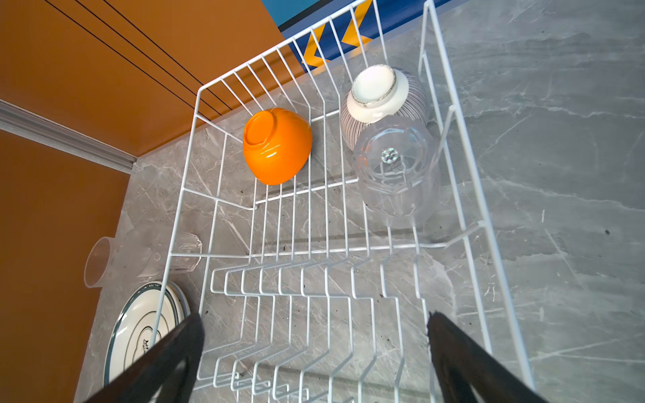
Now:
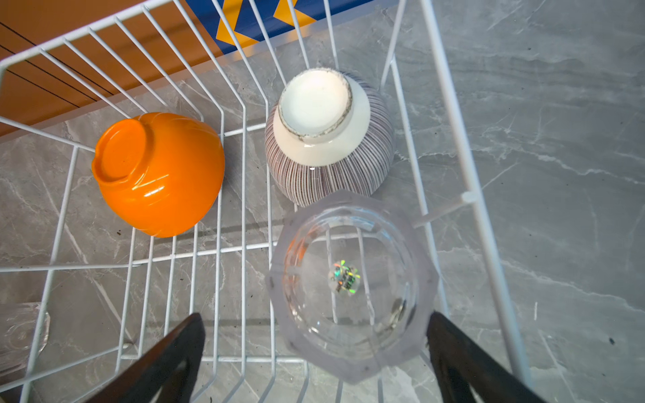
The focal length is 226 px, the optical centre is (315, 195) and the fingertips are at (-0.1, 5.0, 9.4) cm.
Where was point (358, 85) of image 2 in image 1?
[400, 71]
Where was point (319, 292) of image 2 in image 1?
[377, 163]
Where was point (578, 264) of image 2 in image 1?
[580, 181]
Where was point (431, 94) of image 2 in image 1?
[461, 76]
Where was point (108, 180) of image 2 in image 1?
[252, 144]
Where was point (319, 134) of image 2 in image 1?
[376, 101]
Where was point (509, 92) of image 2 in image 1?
[524, 66]
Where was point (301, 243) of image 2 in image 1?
[367, 143]
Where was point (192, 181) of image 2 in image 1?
[295, 146]
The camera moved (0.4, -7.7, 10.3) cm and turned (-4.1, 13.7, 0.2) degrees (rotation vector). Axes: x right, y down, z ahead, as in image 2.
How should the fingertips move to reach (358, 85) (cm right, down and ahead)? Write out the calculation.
In image 1: (400, 71)
Lens distortion: small, but non-square pixels can throw off triangulation
Depth by eye ~ 16.0 cm
Right of the camera ~ 3.1 cm
Down from the camera ~ -7.3 cm
Offset = (right, down, depth) - fingertips = (3.1, -7.3, 16.0) - (-0.1, 5.0, 9.4) = (3.2, -12.3, 6.6) cm
If I closed now, would that point be between the fingertips? no
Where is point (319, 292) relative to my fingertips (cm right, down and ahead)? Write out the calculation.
In image 1: (377, 163)
Lens distortion: small
With the camera's turn undone = (377, 163) rotated by (4.1, -13.7, -0.2) degrees = (322, 148)
Disparity in y = 148 - 292 = -144 px
Pixels from centre = 148 - 195 = -47 px
Depth = (focal length * move down - pixels from centre * move ahead) / disparity = (226 * (-7.7) - (-47) * 10.3) / (-144) = (-1740.2 - (-484.1)) / (-144) = -1256.1 / (-144) = 8.7 cm
Right of the camera ~ 0.2 cm
Down from the camera ~ 3.5 cm
Offset = (right, down, depth) - fingertips = (0.2, 3.5, 8.7) - (-0.1, 5.0, 9.4) = (0.3, -1.5, -0.7) cm
If I closed now, would that point be between the fingertips? maybe
